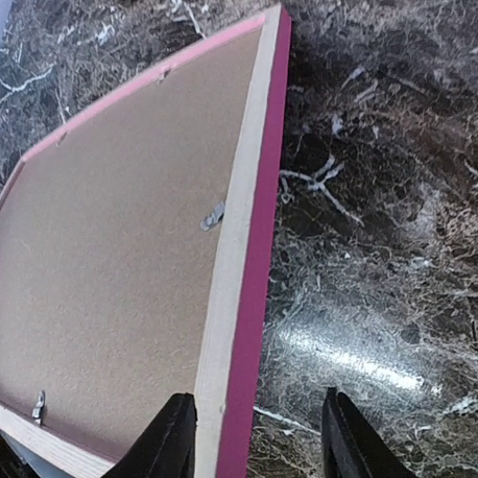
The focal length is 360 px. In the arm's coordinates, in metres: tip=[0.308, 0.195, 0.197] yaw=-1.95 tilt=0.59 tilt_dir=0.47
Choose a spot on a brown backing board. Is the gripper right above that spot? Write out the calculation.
Brown backing board: pixel (87, 294)
Going straight down, the gripper lands at: (369, 280)
Gap right in the picture ≈ -0.140 m
Gap up in the picture ≈ 0.006 m (as if seen from straight overhead; perspective puts the point's pixel below the landing spot)
Picture right, in the arm's axes = (cos(yaw), sin(yaw)) = (cos(-1.95), sin(-1.95)) = (-0.370, -0.929)
Picture up, in the arm's axes = (-sin(yaw), cos(yaw)) = (0.929, -0.370)
Move = gap right × picture right + gap up × picture up = -0.140 × (-0.370, -0.929) + 0.006 × (0.929, -0.370) = (0.057, 0.128) m
Goal = tip + move = (0.308, 0.195) + (0.057, 0.128) = (0.365, 0.323) m
Length of the move = √(0.057² + 0.128²) = 0.140 m
Lined up (within 0.02 m)? 0.140 ≥ 0.02, so no
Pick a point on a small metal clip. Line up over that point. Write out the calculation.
Small metal clip: pixel (212, 219)
Going straight down, the gripper lands at: (369, 280)
Gap right in the picture ≈ -0.056 m
Gap up in the picture ≈ 0.051 m
Picture right, in the arm's axes = (cos(yaw), sin(yaw)) = (cos(-1.95), sin(-1.95)) = (-0.370, -0.929)
Picture up, in the arm's axes = (-sin(yaw), cos(yaw)) = (0.929, -0.370)
Move = gap right × picture right + gap up × picture up = -0.056 × (-0.370, -0.929) + 0.051 × (0.929, -0.370) = (0.068, 0.033) m
Goal = tip + move = (0.308, 0.195) + (0.068, 0.033) = (0.376, 0.228) m
Length of the move = √(0.068² + 0.033²) = 0.076 m
Already lined up (within 0.02 m)? 0.076 ≥ 0.02, so no
